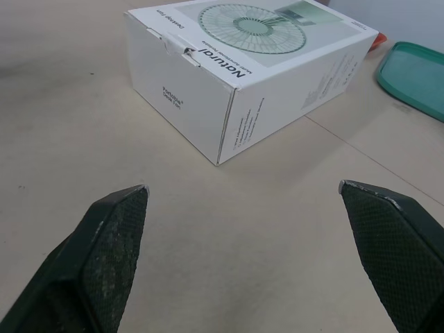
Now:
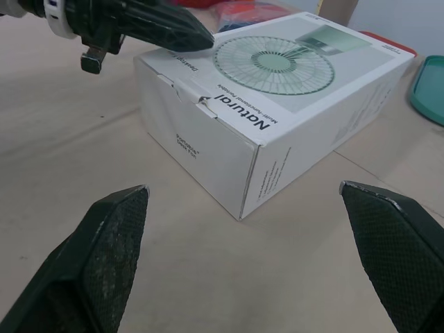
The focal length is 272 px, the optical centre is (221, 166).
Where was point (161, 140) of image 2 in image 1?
[147, 95]
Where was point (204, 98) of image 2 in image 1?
[189, 50]
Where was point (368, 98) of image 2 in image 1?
[335, 66]
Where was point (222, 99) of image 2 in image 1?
[205, 52]
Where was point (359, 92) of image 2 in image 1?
[326, 57]
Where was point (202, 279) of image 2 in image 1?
[183, 209]
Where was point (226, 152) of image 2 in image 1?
[207, 98]
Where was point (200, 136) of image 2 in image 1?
[184, 85]
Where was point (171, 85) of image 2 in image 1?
[159, 38]
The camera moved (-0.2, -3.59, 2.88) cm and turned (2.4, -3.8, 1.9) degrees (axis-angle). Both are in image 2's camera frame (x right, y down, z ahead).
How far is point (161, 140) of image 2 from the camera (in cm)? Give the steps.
In image 1: (147, 95)
Lens distortion: small
Corrected for the turn = (147, 95) rotated by (-2.4, 3.8, -1.9) degrees = (165, 110)
Disparity in y = 110 − 140 = -30 px
Pixels from centre = 110 − 166 = -56 px
Depth = (focal length × move down − pixels from centre × move ahead) ÷ disparity = (272 × (-3.59) − (-56) × 2.88) ÷ (-30) = (-976.48 − (-161.28)) ÷ (-30) = -815.2 ÷ (-30) = 27.2 cm
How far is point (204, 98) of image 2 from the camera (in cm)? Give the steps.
In image 1: (189, 50)
Lens distortion: small
Corrected for the turn = (189, 50) rotated by (-2.4, 3.8, -1.9) degrees = (204, 65)
Disparity in y = 65 − 98 = -33 px
Pixels from centre = 65 − 166 = -101 px
Depth = (focal length × move down − pixels from centre × move ahead) ÷ disparity = (272 × (-3.59) − (-101) × 2.88) ÷ (-33) = (-976.48 − (-290.88)) ÷ (-33) = -685.6 ÷ (-33) = 20.8 cm
